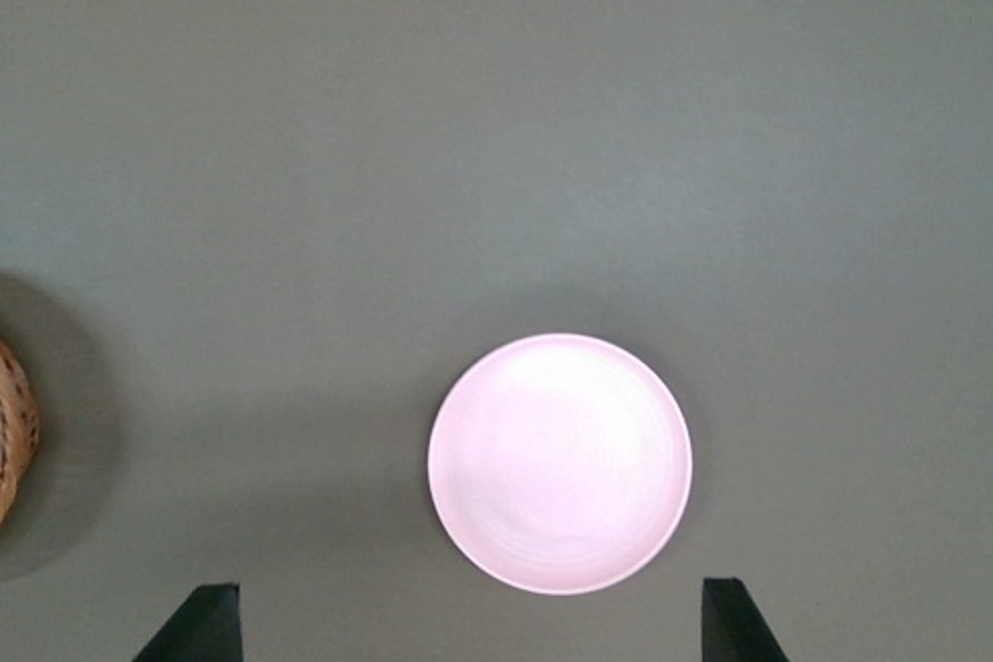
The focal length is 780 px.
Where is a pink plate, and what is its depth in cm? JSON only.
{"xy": [562, 459], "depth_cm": 60.1}
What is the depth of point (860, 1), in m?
0.591
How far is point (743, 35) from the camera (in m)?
0.592
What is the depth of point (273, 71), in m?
0.596
